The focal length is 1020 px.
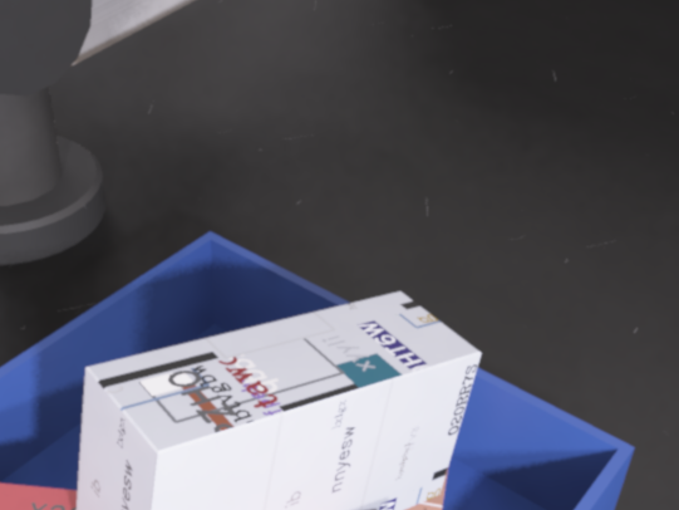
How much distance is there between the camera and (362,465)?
471 mm

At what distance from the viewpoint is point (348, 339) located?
477 mm

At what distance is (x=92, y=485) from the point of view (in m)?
0.44

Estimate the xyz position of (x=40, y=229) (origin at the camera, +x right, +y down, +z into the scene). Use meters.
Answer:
(-0.215, -0.018, 0.740)

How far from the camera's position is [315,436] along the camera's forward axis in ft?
1.44

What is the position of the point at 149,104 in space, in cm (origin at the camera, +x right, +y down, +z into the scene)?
(-17.5, -13.8, 95.2)

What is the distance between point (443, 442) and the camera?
506 mm

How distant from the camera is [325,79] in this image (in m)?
1.01

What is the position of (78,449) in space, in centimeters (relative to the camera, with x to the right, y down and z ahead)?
(-15.6, 11.6, 60.9)

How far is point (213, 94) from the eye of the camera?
38.32 inches

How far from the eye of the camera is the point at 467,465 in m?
0.61

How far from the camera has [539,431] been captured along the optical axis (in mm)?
560
